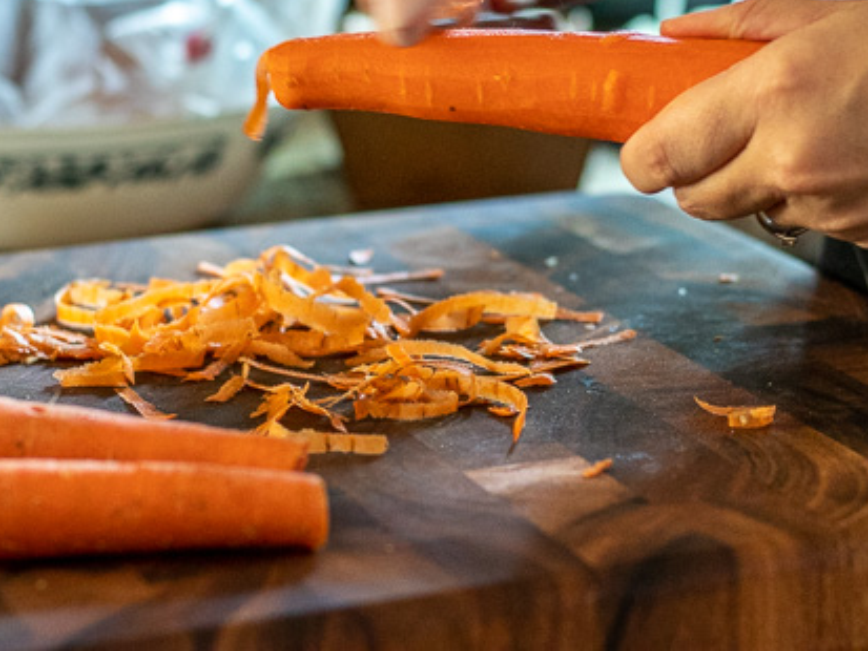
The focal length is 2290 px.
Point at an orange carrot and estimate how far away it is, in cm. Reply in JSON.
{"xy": [497, 78], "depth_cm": 71.3}
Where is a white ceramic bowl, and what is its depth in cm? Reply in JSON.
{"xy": [43, 181], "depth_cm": 97.7}
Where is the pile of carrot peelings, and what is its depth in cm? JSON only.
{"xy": [295, 341], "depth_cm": 72.9}
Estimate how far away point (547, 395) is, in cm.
69.3
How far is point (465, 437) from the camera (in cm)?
66.2
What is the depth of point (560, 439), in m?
0.661
